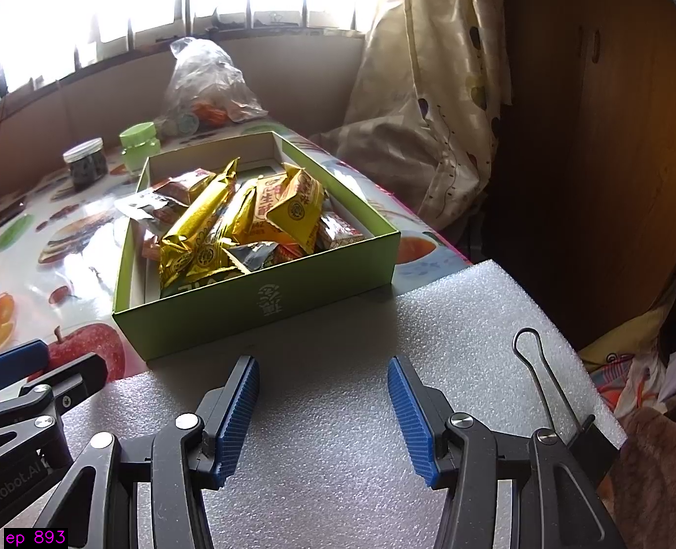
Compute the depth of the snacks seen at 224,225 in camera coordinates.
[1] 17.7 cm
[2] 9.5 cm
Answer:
1
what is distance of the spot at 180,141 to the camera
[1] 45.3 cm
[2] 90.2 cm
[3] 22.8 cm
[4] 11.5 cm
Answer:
1
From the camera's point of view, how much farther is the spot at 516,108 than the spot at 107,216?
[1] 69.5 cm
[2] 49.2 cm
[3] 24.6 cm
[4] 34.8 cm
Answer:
4
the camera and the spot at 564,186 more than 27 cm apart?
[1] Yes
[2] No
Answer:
1
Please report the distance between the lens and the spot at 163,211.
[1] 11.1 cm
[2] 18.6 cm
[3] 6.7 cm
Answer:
2
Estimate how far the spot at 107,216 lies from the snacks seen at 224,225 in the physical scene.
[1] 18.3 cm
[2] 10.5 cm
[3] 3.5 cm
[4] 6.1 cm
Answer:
1
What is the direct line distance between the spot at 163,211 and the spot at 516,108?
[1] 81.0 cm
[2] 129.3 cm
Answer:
1
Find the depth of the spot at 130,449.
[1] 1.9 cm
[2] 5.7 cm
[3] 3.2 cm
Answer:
2
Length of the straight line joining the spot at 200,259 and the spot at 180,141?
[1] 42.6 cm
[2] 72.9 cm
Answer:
1
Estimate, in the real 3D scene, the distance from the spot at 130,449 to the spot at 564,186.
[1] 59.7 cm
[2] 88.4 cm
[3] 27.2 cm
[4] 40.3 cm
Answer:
2
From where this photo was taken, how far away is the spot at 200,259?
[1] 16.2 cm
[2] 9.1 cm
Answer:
1
